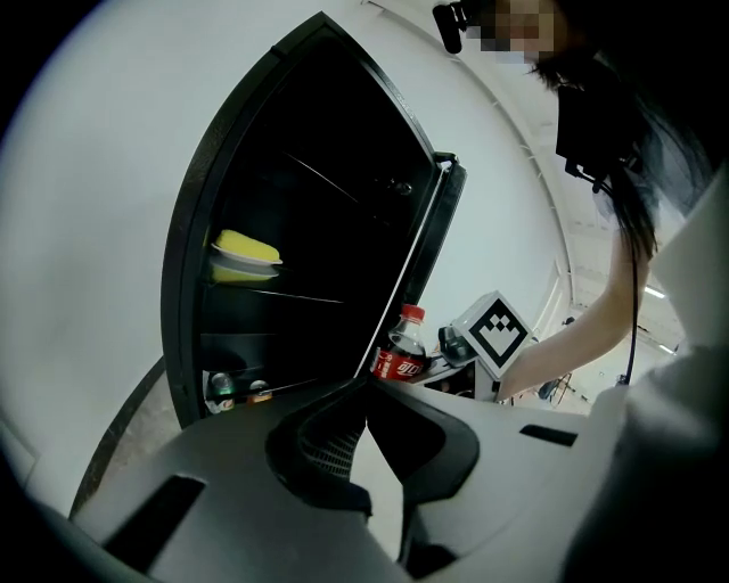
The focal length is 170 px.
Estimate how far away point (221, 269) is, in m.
0.298
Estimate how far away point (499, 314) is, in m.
0.148
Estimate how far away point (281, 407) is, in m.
0.064
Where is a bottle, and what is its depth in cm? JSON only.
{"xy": [401, 359], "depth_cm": 17.8}
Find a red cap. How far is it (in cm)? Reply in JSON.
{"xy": [411, 312], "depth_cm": 20.6}
